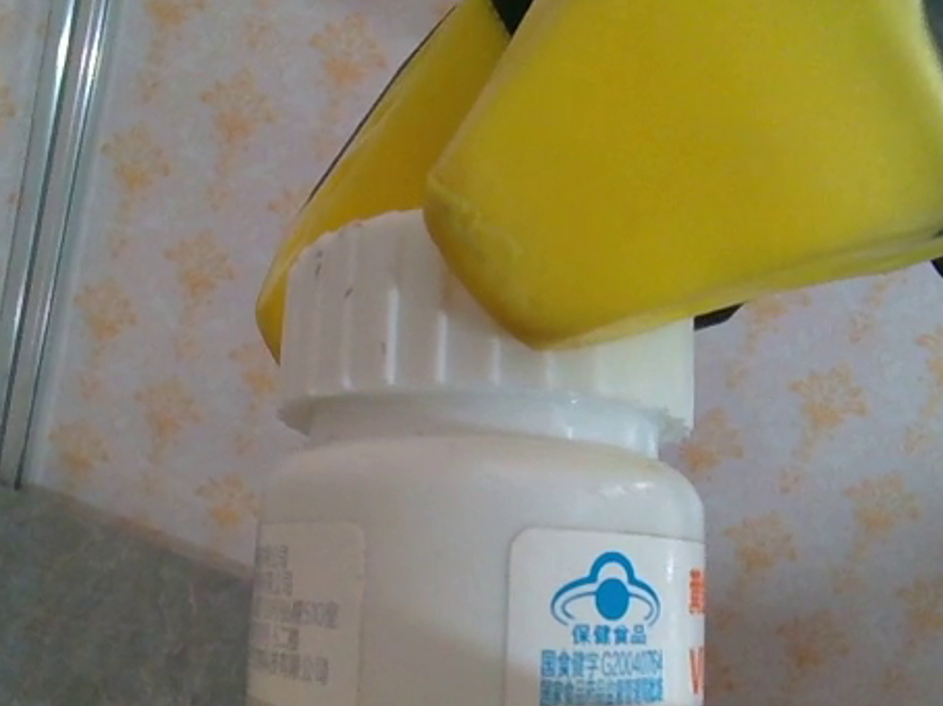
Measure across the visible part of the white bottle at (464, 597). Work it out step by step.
Real span ≈ 3.9 cm
Edge pixels: (255, 589), (701, 608)
Span in the image = √((701 - 255)² + (608 - 589)²) = 446 px
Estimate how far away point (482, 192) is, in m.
0.06
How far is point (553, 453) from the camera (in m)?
0.07
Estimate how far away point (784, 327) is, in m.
0.61
